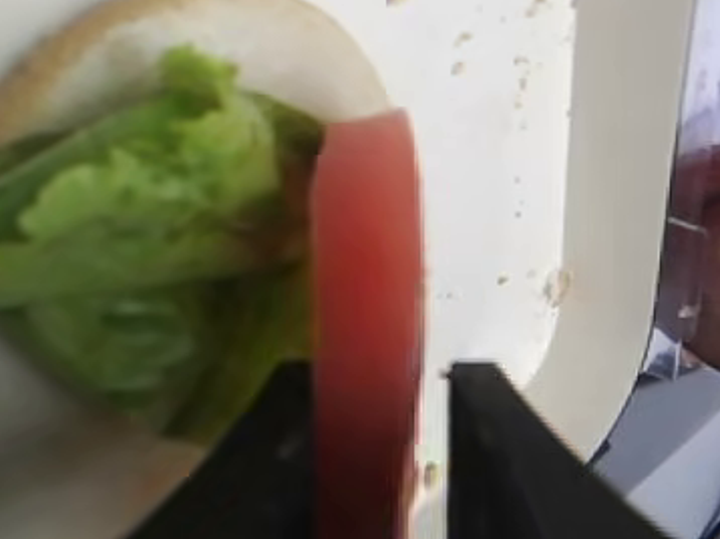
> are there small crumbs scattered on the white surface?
yes, there are crumbs
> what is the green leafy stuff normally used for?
it's normally eaten, often in sandwiches or salads.
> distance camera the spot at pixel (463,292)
about 22.8 cm
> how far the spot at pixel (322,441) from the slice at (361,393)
about 0.6 cm
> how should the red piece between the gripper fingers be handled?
hold it with a light, steady grip so it doesn't get squashed or slip.
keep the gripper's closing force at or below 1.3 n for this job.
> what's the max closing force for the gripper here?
1.3 n
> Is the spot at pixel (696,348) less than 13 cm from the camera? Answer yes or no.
no
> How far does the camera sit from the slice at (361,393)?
about 10.3 cm
